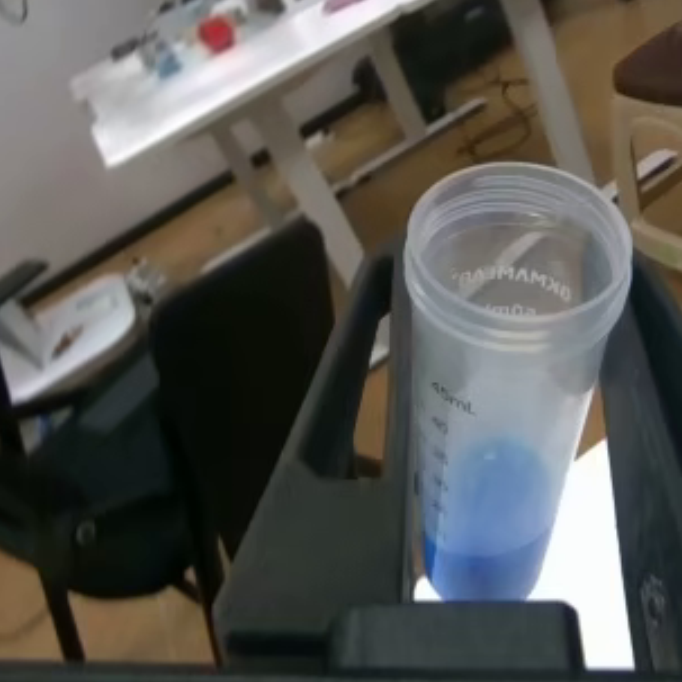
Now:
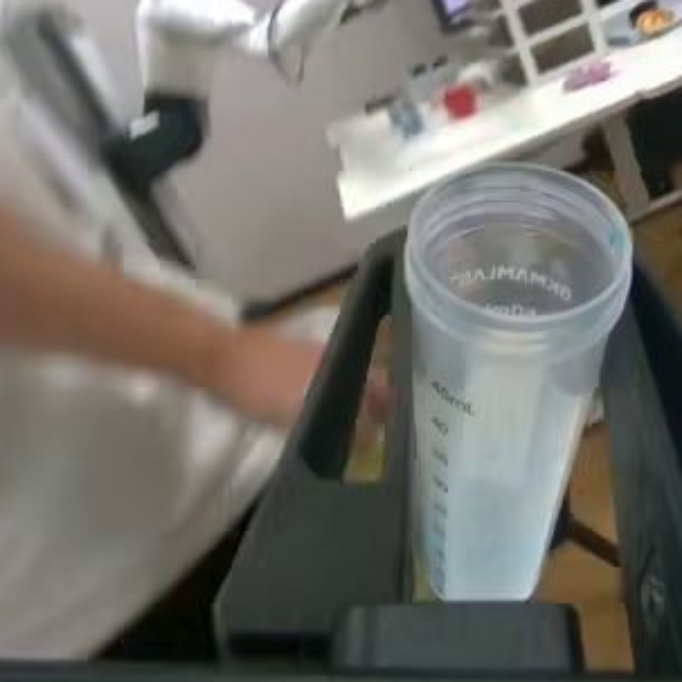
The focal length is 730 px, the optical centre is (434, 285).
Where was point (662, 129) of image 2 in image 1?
[429, 54]
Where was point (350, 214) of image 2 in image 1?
[110, 164]
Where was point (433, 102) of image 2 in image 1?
[188, 39]
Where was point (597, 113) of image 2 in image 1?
[359, 31]
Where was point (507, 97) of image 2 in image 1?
[266, 26]
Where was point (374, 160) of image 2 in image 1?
[131, 106]
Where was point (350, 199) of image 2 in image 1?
[109, 149]
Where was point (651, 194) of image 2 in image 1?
[426, 119]
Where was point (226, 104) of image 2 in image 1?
out of view
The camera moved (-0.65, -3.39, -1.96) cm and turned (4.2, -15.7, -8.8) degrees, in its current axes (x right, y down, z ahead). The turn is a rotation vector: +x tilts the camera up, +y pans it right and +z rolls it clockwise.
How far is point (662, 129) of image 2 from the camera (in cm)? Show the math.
Same point in image 1: (429, 54)
Lens distortion: small
Without the rotation = (429, 54) rotated by (-4.2, 15.7, 8.8) degrees = (664, 121)
Disparity in y = 121 − 129 = -8 px, too small to triangulate
Depth by eye ≈ 277.9 cm
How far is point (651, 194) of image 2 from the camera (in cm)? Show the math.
Same point in image 1: (426, 119)
Lens distortion: small
Without the rotation = (426, 119) rotated by (-4.2, 15.7, 8.8) degrees = (651, 186)
Disparity in y = 186 − 194 = -8 px, too small to triangulate
Depth by eye ≈ 265.0 cm
